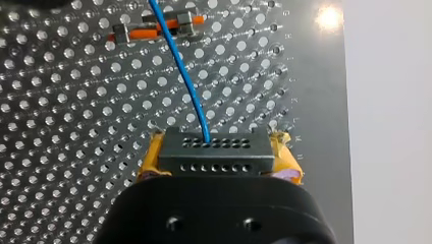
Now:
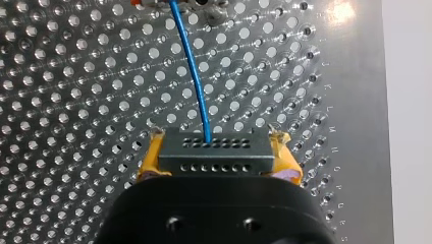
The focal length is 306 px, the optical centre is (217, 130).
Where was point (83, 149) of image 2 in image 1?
[67, 150]
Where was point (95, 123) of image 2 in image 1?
[79, 126]
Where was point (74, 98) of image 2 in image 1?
[61, 102]
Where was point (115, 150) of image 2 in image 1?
[98, 152]
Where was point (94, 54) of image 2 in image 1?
[80, 62]
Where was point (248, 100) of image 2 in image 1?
[222, 109]
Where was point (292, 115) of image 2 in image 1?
[263, 124]
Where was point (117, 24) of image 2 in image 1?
[103, 36]
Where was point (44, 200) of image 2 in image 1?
[28, 197]
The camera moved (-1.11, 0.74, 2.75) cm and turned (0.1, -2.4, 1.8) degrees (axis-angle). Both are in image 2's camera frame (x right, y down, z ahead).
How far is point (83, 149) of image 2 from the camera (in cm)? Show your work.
In image 1: (67, 150)
Lens distortion: small
With the camera's turn undone = (67, 150) rotated by (-0.1, 2.4, -1.8) degrees = (83, 155)
Disparity in y = 155 - 149 = 6 px, too small to triangulate
Estimated depth ≈ 30.3 cm
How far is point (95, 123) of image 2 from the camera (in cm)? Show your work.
In image 1: (79, 126)
Lens distortion: small
With the camera's turn undone = (79, 126) rotated by (-0.1, 2.4, -1.8) degrees = (94, 131)
Disparity in y = 131 - 123 = 8 px, too small to triangulate
Estimated depth ≈ 29.5 cm
